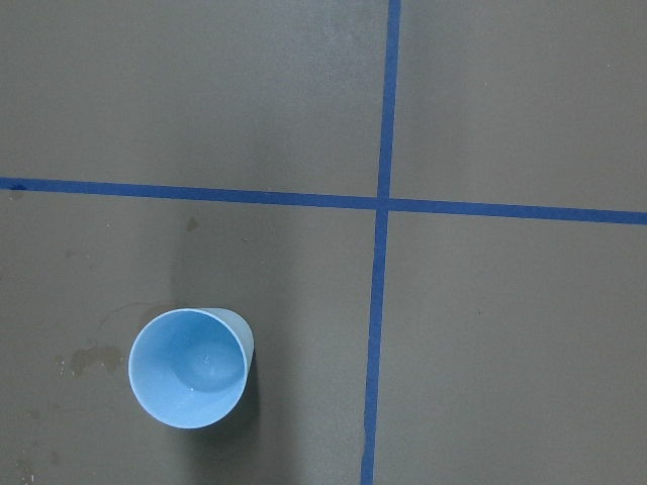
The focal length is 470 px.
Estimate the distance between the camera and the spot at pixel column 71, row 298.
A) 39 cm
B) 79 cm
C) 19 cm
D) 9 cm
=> A
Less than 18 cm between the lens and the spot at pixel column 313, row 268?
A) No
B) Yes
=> A
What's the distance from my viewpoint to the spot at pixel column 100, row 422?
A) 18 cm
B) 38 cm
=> B
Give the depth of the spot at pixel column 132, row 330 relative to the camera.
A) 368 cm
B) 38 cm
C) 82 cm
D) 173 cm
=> B
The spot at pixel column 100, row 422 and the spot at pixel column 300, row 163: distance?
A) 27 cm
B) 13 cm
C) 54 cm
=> A
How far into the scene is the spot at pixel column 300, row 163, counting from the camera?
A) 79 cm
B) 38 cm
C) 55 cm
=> B
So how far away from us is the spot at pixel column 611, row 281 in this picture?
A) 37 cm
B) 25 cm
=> A
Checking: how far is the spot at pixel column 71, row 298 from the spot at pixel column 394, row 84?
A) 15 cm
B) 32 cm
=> B
